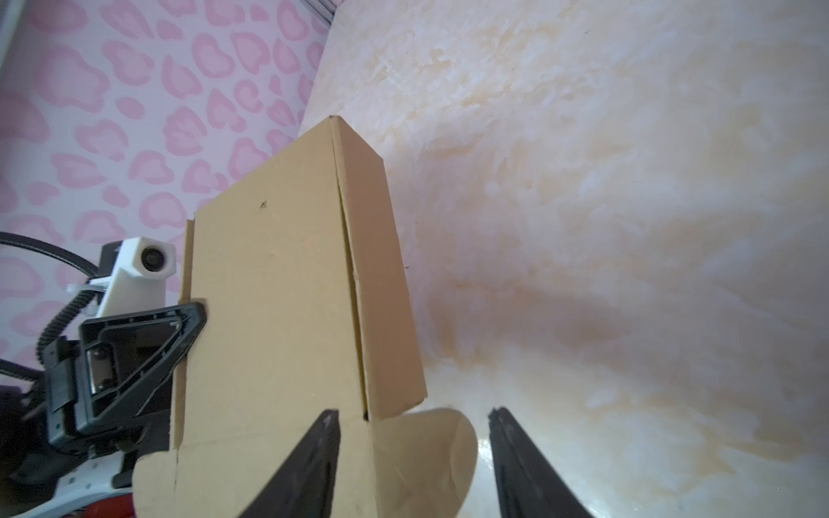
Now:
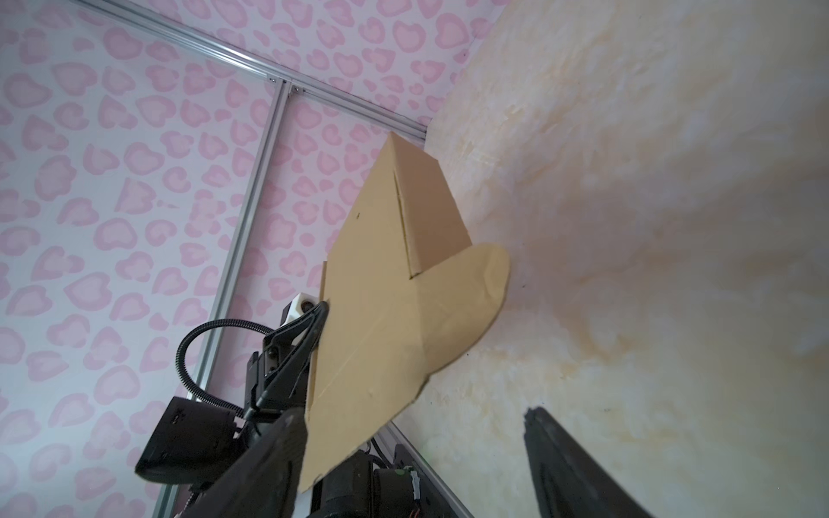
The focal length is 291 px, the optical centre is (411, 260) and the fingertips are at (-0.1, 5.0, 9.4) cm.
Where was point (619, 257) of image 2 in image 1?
[496, 279]
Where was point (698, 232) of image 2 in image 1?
[561, 284]
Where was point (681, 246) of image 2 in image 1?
[545, 291]
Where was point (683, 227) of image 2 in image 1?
[551, 275]
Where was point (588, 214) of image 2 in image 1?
[482, 223]
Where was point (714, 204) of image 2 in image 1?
[579, 266]
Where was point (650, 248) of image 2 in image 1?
[523, 282]
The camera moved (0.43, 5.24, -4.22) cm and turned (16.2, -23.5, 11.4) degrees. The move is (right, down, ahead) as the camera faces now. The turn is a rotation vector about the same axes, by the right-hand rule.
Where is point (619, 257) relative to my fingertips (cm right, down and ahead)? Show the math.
Match in image 1: (496, 279)
Lens distortion: small
Corrected for the turn = (496, 279) rotated by (-16.2, 23.5, -11.4) degrees = (678, 345)
Disparity in y = 345 − 257 = 88 px
Pixels from centre = 345 − 260 = 85 px
Depth = (focal length × move down − pixels from centre × move ahead) / disparity = (291 × 5.24 − 85 × (-4.22)) / 88 = (1524.84 − (-358.7)) / 88 = 1883.54 / 88 = 21.4 cm
Right of the camera = (x − centre x) × depth / focal length = (619 − 411) × 21.4 / 291 = 15.3 cm
Down from the camera = (y − centre y) × depth / focal length = (257 − 260) × 21.4 / 291 = -0.2 cm
Offset = (right, down, depth) − fingertips = (15.3, -0.2, 21.4) − (-0.1, 5.0, 9.4) = (15.4, -5.2, 12.0) cm
Between the fingers? no
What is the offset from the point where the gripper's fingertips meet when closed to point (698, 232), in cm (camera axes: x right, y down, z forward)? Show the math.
Match in image 1: (561, 284)
Lens distortion: small
Corrected for the turn = (561, 284) rotated by (-16.2, 23.5, -11.4) degrees = (801, 339)
Disparity in y = 339 − 232 = 107 px
Pixels from centre = 339 − 260 = 79 px
Depth = (focal length × move down − pixels from centre × move ahead) / disparity = (291 × 5.24 − 79 × (-4.22)) / 107 = (1524.84 − (-333.38)) / 107 = 1858.22 / 107 = 17.4 cm
Right of the camera = (x − centre x) × depth / focal length = (698 − 411) × 17.4 / 291 = 17.2 cm
Down from the camera = (y − centre y) × depth / focal length = (232 − 260) × 17.4 / 291 = -1.7 cm
Offset = (right, down, depth) − fingertips = (17.2, -1.7, 17.4) − (-0.1, 5.0, 9.4) = (17.3, -6.7, 8.0) cm
Between the fingers? no
